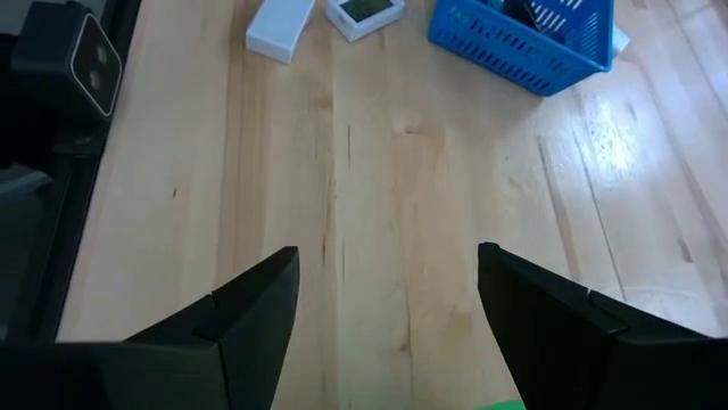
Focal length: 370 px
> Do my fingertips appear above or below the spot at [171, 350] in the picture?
Above.
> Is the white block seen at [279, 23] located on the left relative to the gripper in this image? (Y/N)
Y.
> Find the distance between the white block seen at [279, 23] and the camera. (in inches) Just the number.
10.7
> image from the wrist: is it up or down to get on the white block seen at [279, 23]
up
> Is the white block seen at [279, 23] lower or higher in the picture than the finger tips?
Higher.
